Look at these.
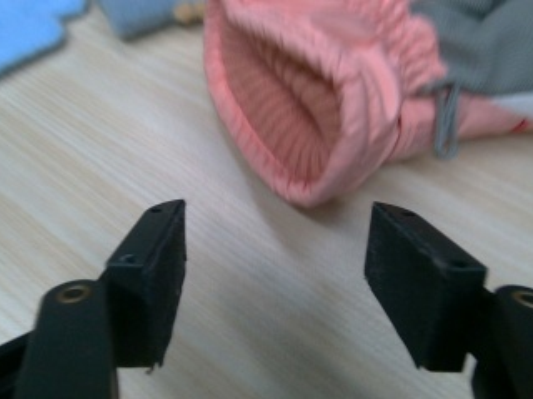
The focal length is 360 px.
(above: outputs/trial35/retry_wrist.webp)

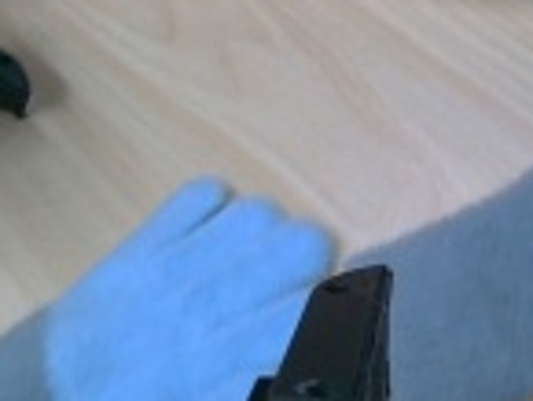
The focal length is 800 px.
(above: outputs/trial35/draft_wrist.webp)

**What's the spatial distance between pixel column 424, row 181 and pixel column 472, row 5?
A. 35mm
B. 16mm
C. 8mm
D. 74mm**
D

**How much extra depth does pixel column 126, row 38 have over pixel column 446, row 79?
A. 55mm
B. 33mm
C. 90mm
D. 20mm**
A

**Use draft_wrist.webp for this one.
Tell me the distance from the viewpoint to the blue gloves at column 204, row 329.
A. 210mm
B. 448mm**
A

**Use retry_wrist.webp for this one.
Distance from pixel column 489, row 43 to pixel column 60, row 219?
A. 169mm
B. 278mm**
A

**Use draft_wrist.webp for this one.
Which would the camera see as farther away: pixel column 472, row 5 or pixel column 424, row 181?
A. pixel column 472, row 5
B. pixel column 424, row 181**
A

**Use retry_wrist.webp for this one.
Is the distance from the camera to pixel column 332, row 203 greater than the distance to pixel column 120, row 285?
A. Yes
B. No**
A

